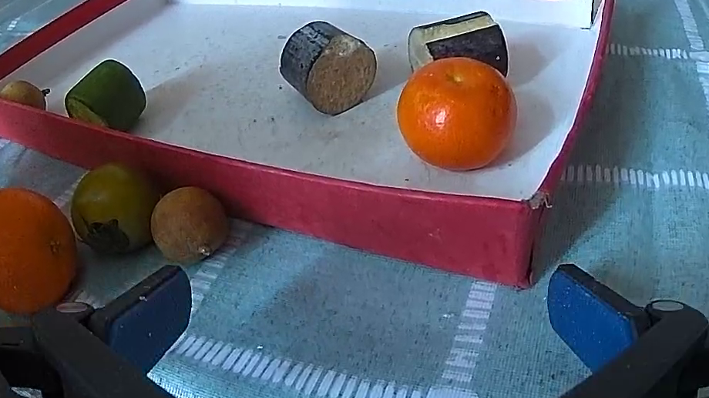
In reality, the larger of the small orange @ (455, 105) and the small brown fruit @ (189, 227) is the small orange.
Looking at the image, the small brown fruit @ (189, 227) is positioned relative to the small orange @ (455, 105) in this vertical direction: down.
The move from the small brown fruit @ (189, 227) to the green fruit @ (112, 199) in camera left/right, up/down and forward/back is 30 mm to the left, 8 mm up and 3 mm forward.
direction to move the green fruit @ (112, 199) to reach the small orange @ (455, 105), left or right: right
